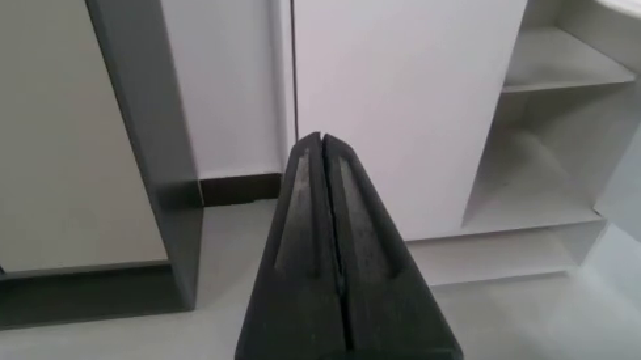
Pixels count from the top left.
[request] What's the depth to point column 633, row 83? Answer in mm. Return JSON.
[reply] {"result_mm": 740}
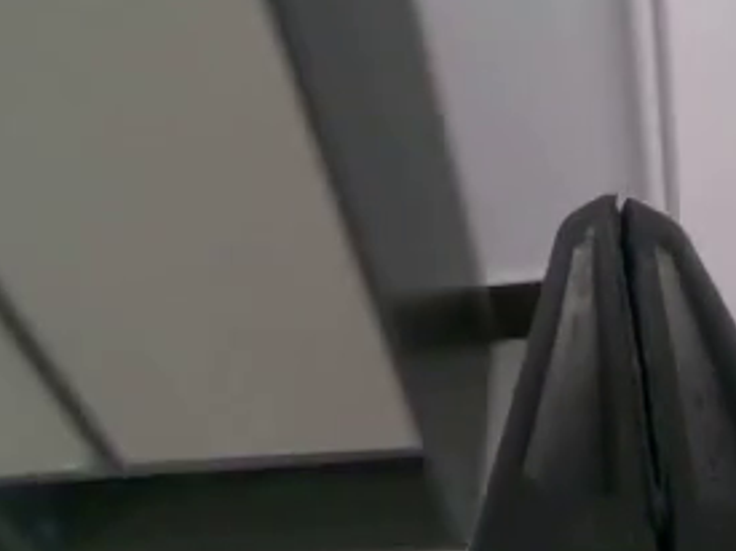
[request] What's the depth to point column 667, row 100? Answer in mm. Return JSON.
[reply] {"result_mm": 544}
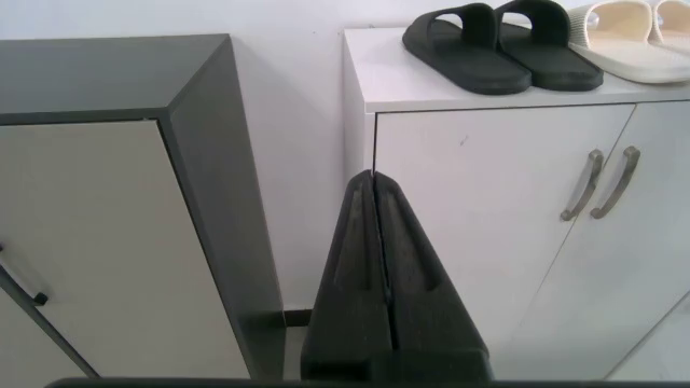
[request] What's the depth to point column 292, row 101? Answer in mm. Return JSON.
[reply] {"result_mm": 782}
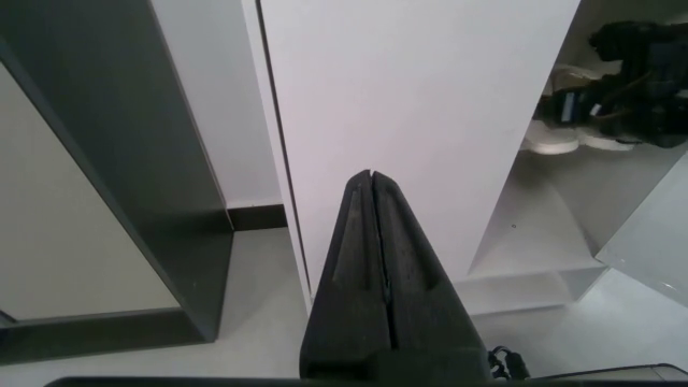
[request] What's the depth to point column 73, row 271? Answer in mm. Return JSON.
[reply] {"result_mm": 551}
